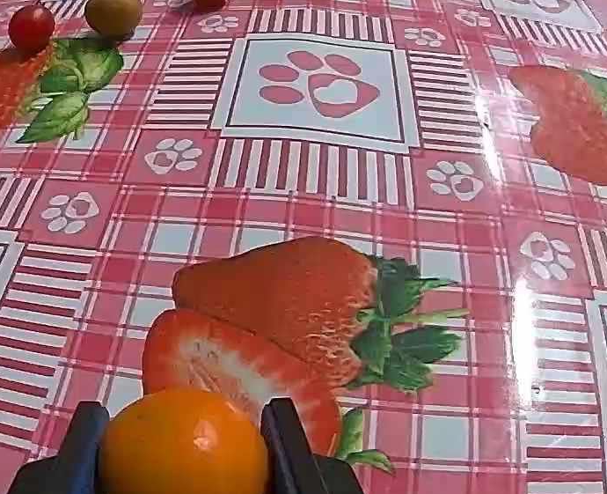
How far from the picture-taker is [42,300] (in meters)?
0.143

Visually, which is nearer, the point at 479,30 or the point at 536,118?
the point at 536,118

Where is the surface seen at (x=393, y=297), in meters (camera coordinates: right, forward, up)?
(0.025, 0.149, -0.014)

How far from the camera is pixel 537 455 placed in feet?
0.402

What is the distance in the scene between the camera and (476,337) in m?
0.142

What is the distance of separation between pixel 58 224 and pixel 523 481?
0.155 meters

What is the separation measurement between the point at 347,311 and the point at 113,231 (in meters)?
0.075

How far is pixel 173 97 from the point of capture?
0.658 feet

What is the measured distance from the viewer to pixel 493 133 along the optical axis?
0.193m

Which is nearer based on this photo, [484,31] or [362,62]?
[362,62]

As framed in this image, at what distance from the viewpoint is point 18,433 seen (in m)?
0.118

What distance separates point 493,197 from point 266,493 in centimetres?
12.1

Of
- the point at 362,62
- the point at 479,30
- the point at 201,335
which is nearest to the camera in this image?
the point at 201,335

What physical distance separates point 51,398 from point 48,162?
0.092m

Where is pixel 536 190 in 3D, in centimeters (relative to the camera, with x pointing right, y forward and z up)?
(8.2, 17.7, 2.0)

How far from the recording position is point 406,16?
246 millimetres

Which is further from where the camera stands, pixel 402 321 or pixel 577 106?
pixel 577 106

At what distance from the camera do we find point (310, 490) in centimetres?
8.3

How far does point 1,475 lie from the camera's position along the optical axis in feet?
0.362

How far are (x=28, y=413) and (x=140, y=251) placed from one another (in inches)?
2.27

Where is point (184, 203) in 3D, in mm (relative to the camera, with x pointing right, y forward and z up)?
(-37, 166, 14)

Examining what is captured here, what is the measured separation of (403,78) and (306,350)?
12.7 cm

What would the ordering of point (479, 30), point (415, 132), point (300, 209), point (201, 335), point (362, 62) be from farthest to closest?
point (479, 30)
point (362, 62)
point (415, 132)
point (300, 209)
point (201, 335)
